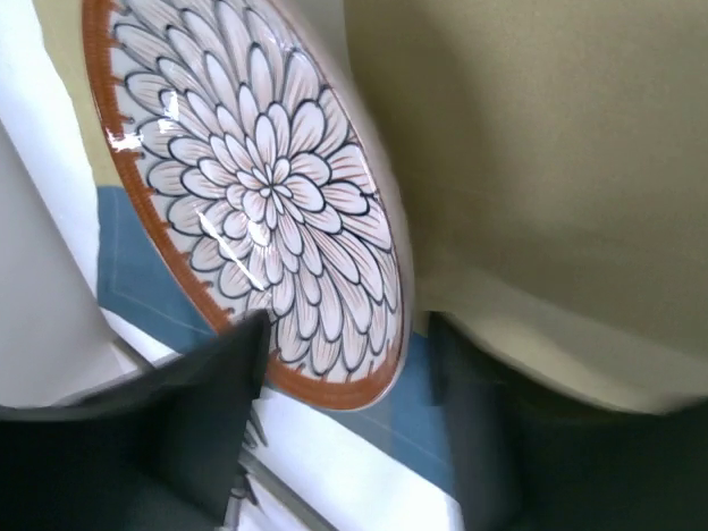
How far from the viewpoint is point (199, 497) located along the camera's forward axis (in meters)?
0.088

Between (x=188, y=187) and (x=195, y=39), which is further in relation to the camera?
(x=188, y=187)

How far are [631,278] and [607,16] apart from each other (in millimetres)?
68

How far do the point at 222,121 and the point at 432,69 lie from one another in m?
0.119

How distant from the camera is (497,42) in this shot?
0.375 ft

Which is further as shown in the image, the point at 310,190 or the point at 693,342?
the point at 310,190

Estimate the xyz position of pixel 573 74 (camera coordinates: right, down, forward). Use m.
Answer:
(0.053, -0.047, 0.106)

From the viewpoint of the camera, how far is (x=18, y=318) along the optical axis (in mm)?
672

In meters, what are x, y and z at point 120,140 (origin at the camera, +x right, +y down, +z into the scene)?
(-0.127, -0.068, 0.243)

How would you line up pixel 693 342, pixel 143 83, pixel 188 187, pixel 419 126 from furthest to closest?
pixel 188 187, pixel 143 83, pixel 419 126, pixel 693 342

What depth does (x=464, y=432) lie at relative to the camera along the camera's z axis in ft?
0.295

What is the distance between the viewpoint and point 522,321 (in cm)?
15.7

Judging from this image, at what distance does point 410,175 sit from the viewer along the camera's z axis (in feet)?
0.519

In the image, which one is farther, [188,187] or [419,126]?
[188,187]

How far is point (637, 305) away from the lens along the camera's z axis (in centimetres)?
12.5

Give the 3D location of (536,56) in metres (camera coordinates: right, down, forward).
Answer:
(0.046, -0.053, 0.109)

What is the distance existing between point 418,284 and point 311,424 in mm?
208

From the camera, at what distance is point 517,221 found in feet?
0.453

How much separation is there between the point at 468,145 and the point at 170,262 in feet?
0.669

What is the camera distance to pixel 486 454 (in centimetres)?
7.3

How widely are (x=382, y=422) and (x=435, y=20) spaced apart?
0.694 feet

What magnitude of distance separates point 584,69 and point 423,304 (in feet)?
0.355

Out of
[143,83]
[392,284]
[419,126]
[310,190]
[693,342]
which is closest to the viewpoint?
[693,342]
